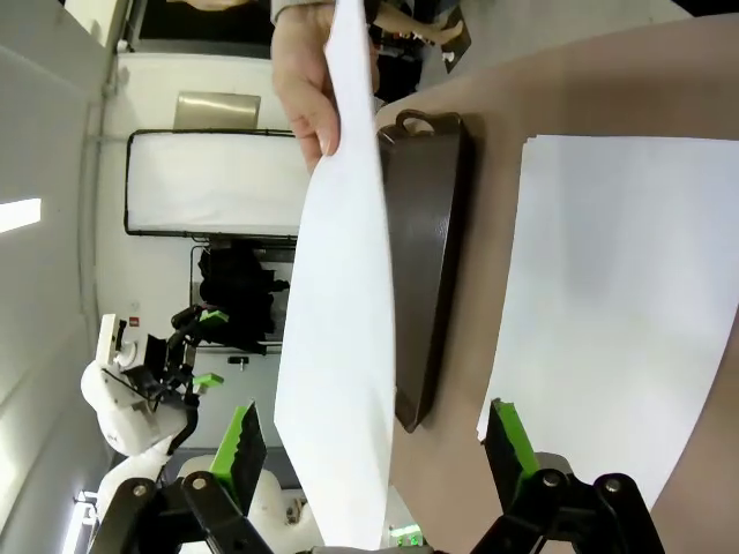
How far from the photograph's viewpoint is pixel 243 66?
354.3 cm

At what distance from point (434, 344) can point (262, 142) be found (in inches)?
140.30

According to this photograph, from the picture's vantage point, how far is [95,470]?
10.873 feet

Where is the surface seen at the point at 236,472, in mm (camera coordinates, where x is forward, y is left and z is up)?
(107, 38, -52)

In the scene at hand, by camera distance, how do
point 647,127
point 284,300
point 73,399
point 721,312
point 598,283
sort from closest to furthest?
point 721,312 < point 647,127 < point 598,283 < point 73,399 < point 284,300

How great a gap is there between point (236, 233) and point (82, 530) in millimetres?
3124

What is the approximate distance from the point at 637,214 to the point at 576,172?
7.0cm

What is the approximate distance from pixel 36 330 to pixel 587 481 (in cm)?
343.1

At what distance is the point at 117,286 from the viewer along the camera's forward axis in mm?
3753

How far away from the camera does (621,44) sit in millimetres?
226

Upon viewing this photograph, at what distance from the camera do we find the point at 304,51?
24.9 cm

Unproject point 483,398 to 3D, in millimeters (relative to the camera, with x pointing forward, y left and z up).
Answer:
(401, -115, -110)

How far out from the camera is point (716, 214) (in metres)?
0.175

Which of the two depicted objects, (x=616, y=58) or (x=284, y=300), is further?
(x=284, y=300)

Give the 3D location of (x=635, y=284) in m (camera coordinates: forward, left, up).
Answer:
(0.236, -0.176, 0.004)

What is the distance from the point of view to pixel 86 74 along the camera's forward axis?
8.848ft

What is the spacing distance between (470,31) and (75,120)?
3243mm

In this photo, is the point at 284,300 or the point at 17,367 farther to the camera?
the point at 284,300

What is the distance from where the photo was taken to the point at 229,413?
4.350m

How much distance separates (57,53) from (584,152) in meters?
3.481

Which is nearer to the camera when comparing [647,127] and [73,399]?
[647,127]

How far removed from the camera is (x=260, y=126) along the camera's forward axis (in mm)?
3711

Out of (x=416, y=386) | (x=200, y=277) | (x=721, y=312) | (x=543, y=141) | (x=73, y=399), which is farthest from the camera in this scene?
(x=200, y=277)
